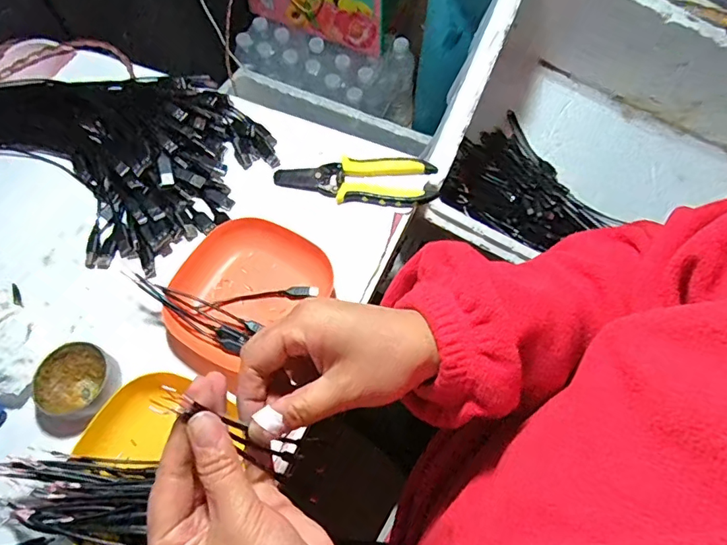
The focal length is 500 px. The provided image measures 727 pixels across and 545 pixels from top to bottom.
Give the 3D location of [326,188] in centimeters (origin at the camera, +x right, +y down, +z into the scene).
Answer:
(-3.9, -8.9, 52.3)

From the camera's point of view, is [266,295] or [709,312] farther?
[266,295]

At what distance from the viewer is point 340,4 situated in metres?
0.948

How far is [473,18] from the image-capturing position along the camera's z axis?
745mm

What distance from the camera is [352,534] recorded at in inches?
20.39

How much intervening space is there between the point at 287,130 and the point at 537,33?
379 millimetres

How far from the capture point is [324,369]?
289mm

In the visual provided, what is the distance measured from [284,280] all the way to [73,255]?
0.731 ft

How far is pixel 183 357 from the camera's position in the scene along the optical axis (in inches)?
17.88

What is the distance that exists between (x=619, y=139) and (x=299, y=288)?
573mm

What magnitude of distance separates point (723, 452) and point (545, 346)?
117 mm

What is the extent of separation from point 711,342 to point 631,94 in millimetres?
633

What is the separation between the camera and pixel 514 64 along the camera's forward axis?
0.731 meters

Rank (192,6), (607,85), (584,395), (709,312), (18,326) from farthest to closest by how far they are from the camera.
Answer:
(192,6) → (607,85) → (18,326) → (584,395) → (709,312)

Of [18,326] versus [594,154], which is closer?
[18,326]

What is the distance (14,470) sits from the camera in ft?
1.228

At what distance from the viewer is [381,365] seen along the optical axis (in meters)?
0.281

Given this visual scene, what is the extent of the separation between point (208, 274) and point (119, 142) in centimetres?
18.5

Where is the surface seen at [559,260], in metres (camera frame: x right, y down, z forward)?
(0.138, -0.009, 0.350)

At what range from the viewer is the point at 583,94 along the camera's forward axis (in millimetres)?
751

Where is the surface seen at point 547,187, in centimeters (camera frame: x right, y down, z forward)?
(24.1, -11.1, 65.3)

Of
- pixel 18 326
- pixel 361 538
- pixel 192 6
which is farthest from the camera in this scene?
pixel 192 6
